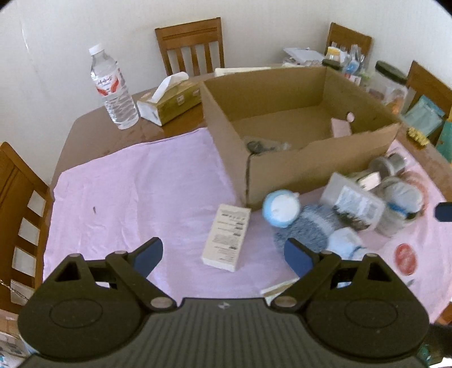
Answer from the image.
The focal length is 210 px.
How wide is the white box @ column 226, row 235, for grasping purposes?
Options: 0.04 meters | 0.02 meters
Answer: 0.04 meters
Is the tissue box @ column 184, row 96 nearer the camera than the pink cloth @ column 165, row 189, or is it the reverse?
Options: the tissue box | the pink cloth
Answer: the pink cloth
In this picture, how far from the camera is the white box @ column 226, row 235?
Options: 0.15 meters | 0.38 meters | 0.24 meters
Answer: 0.24 meters
How far off is the tissue box @ column 184, row 96 from the white box @ column 226, row 235?
Options: 0.34 meters | 0.56 meters | 0.21 meters | 0.93 meters
Answer: 0.34 meters
